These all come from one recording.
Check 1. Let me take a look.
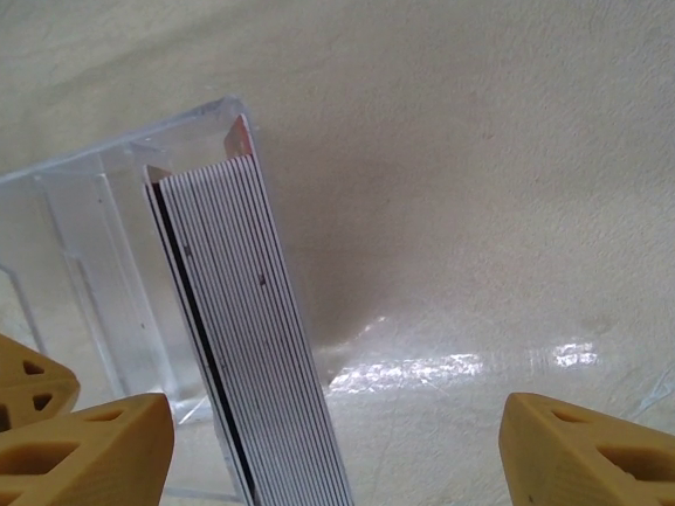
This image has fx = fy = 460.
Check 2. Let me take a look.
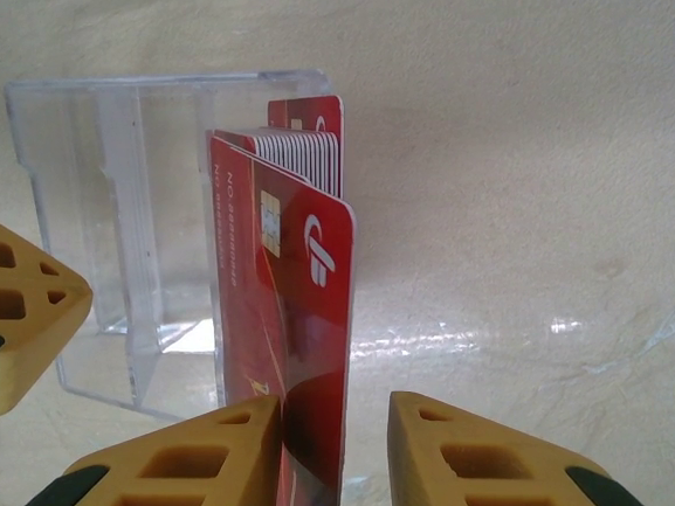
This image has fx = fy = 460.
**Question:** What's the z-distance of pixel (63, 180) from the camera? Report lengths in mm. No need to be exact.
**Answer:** 187 millimetres

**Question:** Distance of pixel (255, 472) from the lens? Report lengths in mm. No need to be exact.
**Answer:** 68 millimetres

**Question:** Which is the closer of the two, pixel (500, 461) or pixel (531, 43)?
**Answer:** Pixel (500, 461)

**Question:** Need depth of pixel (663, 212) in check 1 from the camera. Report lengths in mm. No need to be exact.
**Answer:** 142 millimetres

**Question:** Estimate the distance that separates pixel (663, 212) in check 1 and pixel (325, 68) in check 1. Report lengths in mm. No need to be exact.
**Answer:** 115 millimetres

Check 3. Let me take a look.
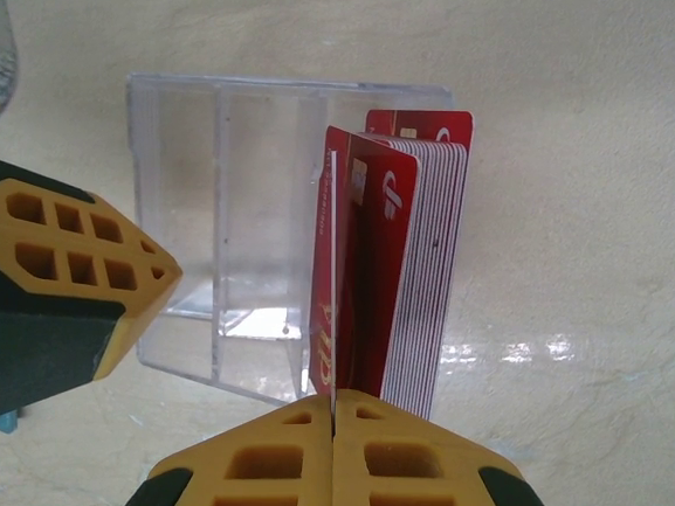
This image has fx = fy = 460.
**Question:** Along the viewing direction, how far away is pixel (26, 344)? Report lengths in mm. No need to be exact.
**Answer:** 109 millimetres

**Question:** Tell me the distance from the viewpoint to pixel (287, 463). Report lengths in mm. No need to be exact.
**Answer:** 74 millimetres

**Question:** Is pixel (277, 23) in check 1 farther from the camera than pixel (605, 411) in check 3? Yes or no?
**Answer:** No

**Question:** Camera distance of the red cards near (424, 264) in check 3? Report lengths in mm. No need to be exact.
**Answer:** 109 millimetres

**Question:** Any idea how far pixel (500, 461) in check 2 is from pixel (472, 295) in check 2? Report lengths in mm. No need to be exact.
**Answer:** 106 millimetres

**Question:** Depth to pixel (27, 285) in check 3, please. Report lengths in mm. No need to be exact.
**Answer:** 107 millimetres

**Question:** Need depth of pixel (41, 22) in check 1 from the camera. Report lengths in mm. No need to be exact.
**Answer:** 164 millimetres

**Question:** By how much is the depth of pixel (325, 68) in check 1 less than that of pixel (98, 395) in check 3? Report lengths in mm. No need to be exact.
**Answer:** 85 millimetres

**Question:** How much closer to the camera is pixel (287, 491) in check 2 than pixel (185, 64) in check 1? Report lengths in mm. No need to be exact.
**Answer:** 60 millimetres

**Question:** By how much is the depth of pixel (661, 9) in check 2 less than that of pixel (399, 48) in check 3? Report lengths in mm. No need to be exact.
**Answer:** 32 millimetres

